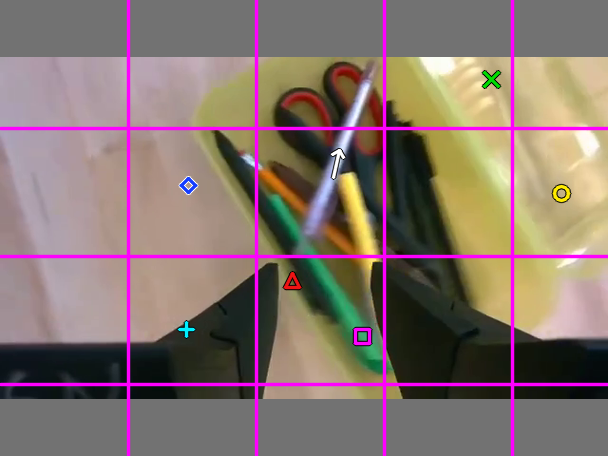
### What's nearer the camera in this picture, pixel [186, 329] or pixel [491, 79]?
Pixel [186, 329].

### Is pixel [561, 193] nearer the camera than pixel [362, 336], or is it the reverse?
Pixel [362, 336].

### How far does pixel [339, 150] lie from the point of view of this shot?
195 mm.

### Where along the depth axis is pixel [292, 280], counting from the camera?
208 mm.

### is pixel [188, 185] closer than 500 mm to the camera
Yes.

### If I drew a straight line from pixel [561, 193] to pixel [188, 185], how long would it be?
278 mm.

